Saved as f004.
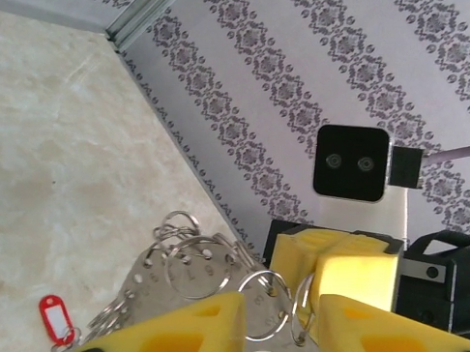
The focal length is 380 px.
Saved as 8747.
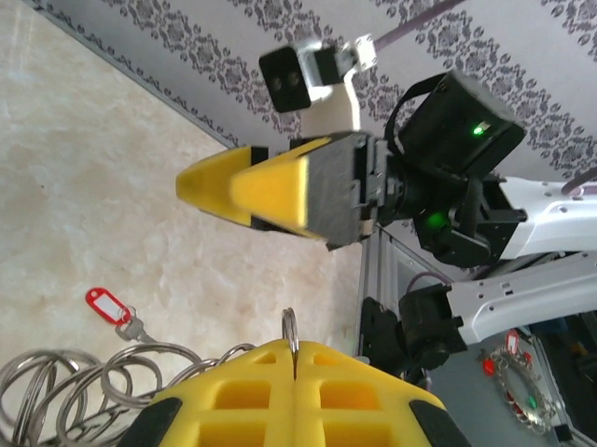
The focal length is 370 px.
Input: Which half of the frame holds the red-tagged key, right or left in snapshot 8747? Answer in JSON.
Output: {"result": "left"}
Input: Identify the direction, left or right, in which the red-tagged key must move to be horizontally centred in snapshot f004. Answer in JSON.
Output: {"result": "right"}
